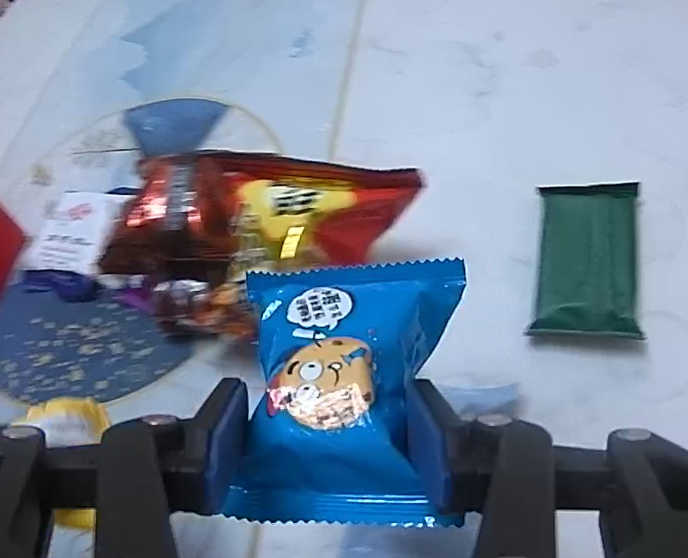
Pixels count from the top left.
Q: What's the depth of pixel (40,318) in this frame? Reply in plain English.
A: It's roughly 361 mm from the lens.
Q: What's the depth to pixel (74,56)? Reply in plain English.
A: 532 mm or so.
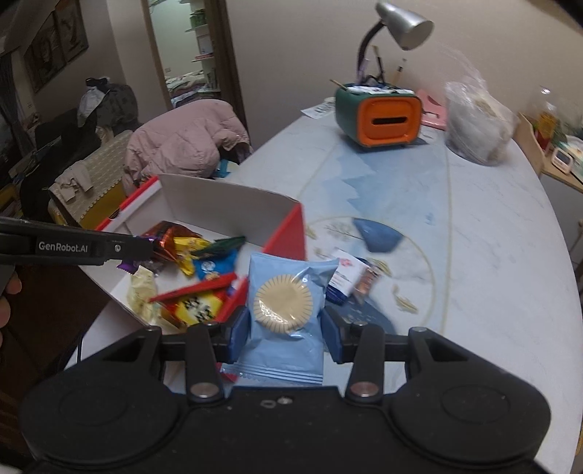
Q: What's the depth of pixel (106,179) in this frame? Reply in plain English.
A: It's roughly 1475 mm from the lens.
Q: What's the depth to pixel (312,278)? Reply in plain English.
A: 157 mm or so.
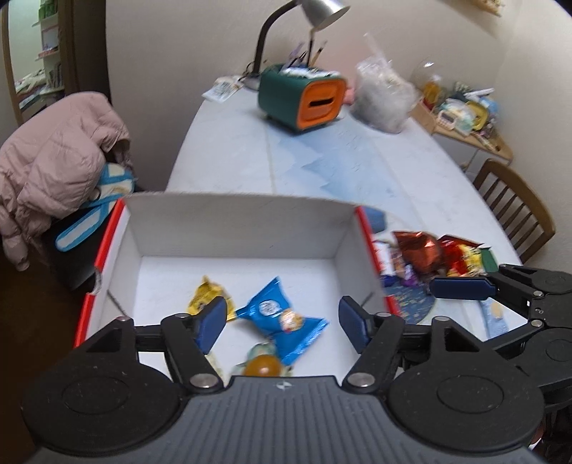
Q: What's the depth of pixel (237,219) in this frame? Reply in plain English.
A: It's roughly 305 mm from the lens.
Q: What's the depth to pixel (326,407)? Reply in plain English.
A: 51 mm or so.
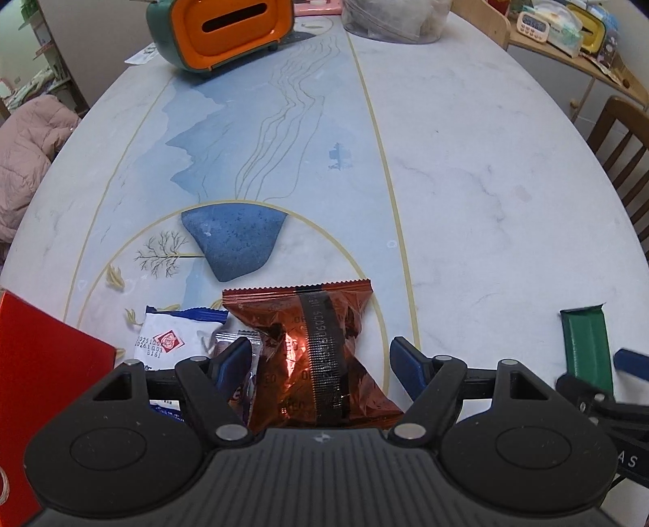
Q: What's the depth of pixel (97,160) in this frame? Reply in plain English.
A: It's roughly 290 mm from the lens.
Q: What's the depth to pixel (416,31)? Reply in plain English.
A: 356 mm or so.
